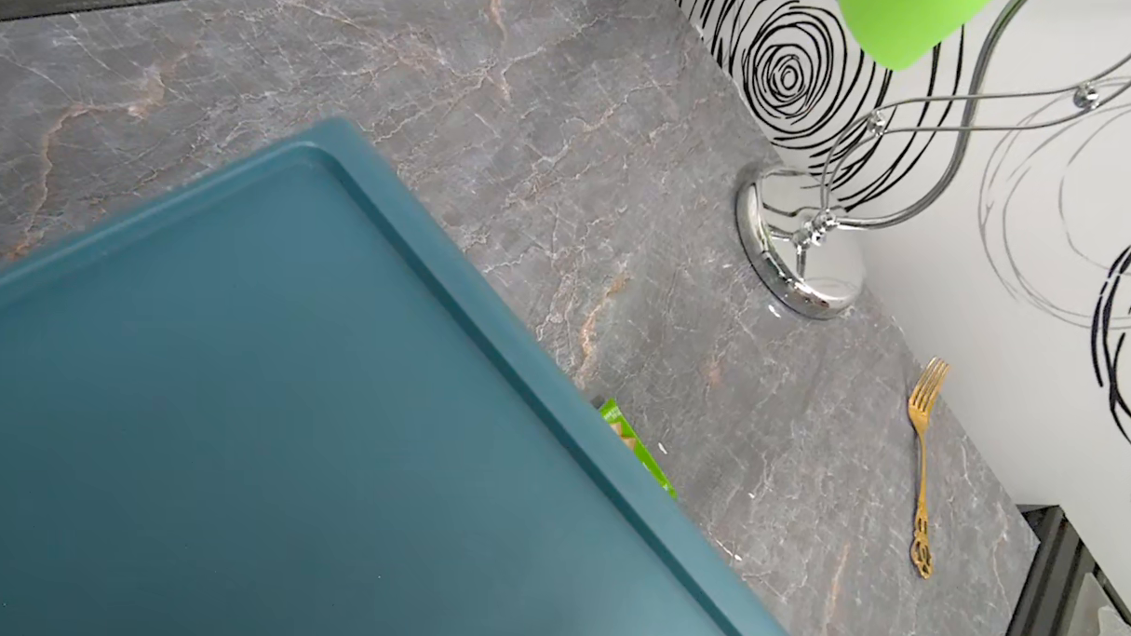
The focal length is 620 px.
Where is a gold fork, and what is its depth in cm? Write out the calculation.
Pixel: (934, 373)
Endpoints: (913, 563), (930, 362)
Apparent span = sqrt((930 - 913)**2 + (563 - 362)**2) = 202 px
True span ~ 18.7 cm
Depth = focal length * true span / apparent span = 620 * 18.7 / 202 = 57.4 cm
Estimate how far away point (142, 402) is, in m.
0.101
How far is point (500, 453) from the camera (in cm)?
12.9
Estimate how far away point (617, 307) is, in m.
0.463
